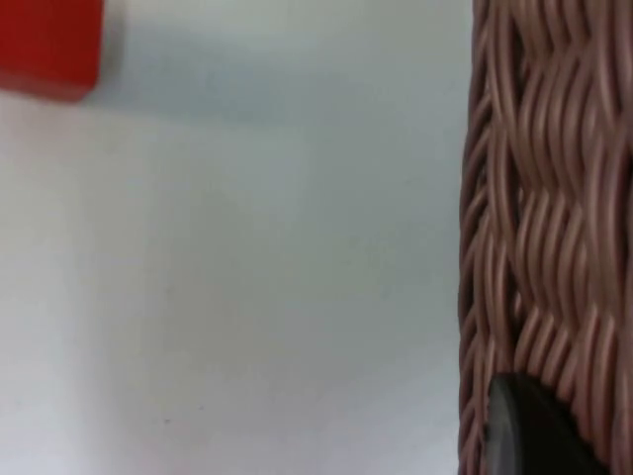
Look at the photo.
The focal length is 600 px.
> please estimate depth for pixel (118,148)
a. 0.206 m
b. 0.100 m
a. 0.206 m
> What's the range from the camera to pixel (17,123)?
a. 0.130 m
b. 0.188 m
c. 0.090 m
b. 0.188 m
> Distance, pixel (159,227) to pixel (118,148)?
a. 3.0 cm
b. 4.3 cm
a. 3.0 cm
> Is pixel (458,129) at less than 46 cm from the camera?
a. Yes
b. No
a. Yes
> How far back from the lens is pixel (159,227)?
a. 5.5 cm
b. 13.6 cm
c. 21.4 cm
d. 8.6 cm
c. 21.4 cm
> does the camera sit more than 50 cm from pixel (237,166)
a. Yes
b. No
b. No
